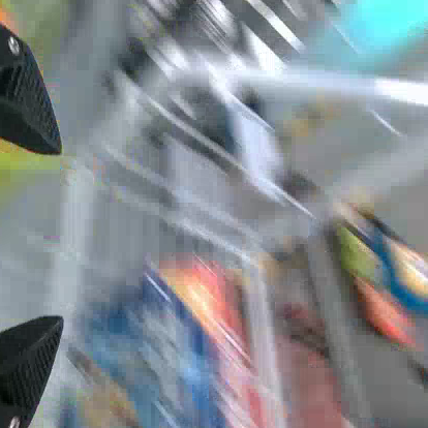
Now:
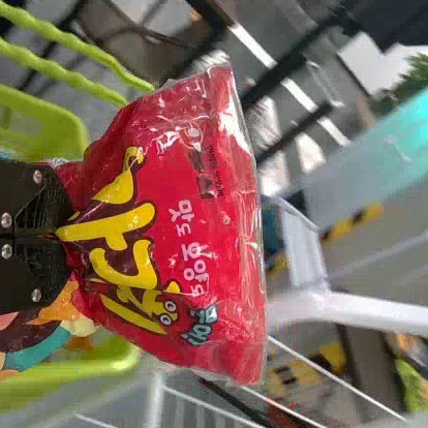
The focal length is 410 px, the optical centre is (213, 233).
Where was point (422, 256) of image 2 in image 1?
[367, 140]
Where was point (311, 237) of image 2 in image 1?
[264, 133]
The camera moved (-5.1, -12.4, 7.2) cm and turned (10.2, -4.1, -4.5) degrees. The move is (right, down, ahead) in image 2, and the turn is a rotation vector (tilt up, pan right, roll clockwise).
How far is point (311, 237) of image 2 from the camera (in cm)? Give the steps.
Same point in image 1: (264, 133)
Lens distortion: small
With the camera's turn undone = (264, 133) rotated by (-10.2, 4.1, 4.5) degrees = (297, 212)
Shift in y = 212 - 237 = -25 px
Pixels from centre = 212 - 233 = -21 px
Depth = (focal length * move down - pixels from centre * move ahead) / shift = (410 * (-12.4) - (-21) * 7.2) / (-25) = (-5084 - (-151.2)) / (-25) = -4932.8 / (-25) = 197.3 cm
